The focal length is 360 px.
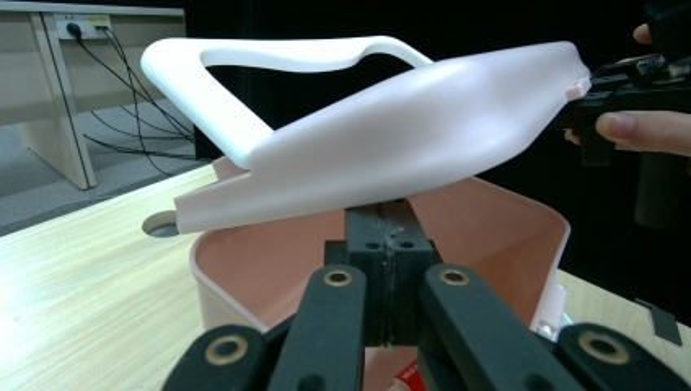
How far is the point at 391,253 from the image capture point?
0.076 meters

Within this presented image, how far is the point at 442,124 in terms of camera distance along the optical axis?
3.32 inches

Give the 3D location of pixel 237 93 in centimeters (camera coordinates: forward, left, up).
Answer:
(136.7, 41.9, 39.5)

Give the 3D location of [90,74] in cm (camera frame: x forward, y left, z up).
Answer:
(128.6, 93.5, 44.6)

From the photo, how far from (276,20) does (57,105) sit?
841 mm

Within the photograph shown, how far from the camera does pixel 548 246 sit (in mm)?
250

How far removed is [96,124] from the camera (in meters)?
1.807

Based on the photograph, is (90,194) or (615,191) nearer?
(615,191)

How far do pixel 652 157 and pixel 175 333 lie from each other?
1.176 ft

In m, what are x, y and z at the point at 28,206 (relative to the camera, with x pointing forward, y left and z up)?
(1.299, 1.172, -0.039)

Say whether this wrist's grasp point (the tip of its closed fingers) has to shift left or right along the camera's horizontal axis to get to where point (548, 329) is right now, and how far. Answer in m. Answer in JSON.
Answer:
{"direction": "right", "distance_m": 0.085}

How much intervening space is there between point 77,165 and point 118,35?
0.530 meters

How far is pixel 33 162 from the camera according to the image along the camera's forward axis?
154.7 cm

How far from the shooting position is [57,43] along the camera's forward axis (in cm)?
119.0

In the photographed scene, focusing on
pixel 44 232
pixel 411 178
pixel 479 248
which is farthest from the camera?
pixel 44 232

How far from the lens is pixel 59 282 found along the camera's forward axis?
29.8 centimetres

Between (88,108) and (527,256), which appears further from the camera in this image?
(88,108)

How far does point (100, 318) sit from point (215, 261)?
0.152 metres

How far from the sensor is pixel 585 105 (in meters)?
0.217

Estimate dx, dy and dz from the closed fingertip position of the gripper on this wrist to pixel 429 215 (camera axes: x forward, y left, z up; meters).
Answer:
(0.213, -0.068, -0.011)

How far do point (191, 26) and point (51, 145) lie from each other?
0.810 metres

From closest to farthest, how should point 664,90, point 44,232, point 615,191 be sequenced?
point 664,90 < point 44,232 < point 615,191

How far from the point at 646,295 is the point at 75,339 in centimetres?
105.8

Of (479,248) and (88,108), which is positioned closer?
(479,248)

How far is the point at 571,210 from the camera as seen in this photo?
82.7 cm

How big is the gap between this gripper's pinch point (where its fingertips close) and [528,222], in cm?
20.5

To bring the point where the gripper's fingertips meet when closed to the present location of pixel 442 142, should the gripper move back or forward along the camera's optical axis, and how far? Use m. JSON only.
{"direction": "back", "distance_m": 0.028}
